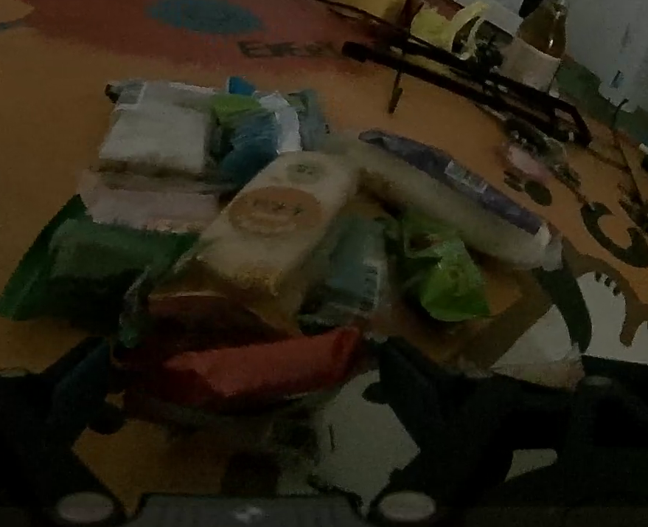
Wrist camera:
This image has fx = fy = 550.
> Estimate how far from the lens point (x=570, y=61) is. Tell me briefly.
It's about 674 mm away.
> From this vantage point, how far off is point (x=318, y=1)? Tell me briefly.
Somewhere near 513 mm.
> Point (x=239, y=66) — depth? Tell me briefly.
It's roughly 356 mm from the lens.
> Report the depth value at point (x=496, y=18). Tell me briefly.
About 665 mm.
